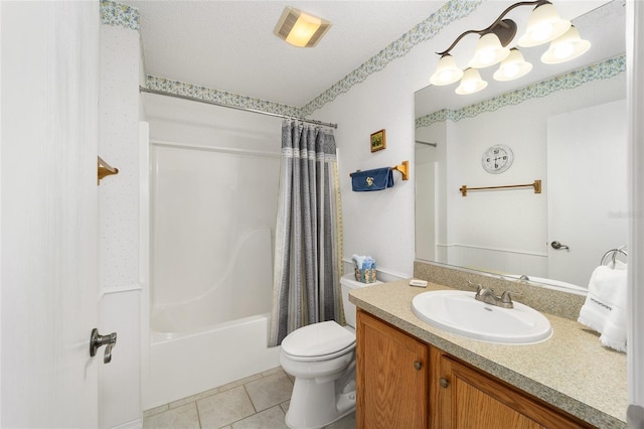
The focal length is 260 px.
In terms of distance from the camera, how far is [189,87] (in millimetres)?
2367

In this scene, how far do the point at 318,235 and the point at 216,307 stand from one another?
1.27 meters

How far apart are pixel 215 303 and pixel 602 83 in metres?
2.92

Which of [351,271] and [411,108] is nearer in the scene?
[411,108]

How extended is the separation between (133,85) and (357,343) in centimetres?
190

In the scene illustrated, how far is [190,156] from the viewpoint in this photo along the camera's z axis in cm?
243

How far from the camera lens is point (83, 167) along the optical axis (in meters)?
0.55

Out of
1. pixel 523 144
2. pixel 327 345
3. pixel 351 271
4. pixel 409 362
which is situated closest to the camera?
pixel 409 362

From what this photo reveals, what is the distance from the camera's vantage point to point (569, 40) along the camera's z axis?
1.04 metres

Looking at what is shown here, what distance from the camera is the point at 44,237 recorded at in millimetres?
353

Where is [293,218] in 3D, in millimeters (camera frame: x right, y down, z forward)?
(-230, 28, 2096)

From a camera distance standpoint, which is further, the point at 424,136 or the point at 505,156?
the point at 424,136

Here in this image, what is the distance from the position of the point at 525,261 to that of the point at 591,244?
0.76 feet

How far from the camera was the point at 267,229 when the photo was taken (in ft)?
9.25

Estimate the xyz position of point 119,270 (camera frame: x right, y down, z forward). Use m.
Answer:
(-1.16, 0.32, 1.49)

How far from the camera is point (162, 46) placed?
183 centimetres

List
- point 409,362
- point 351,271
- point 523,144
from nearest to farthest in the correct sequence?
point 409,362
point 523,144
point 351,271

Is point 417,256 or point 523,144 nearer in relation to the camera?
point 523,144

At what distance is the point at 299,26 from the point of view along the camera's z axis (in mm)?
1610

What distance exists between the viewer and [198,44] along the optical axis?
181cm

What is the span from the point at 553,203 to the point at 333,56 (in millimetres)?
1671

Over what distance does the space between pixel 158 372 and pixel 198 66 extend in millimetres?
2232

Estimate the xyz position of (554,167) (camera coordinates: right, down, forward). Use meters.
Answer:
(0.98, -0.20, 1.10)
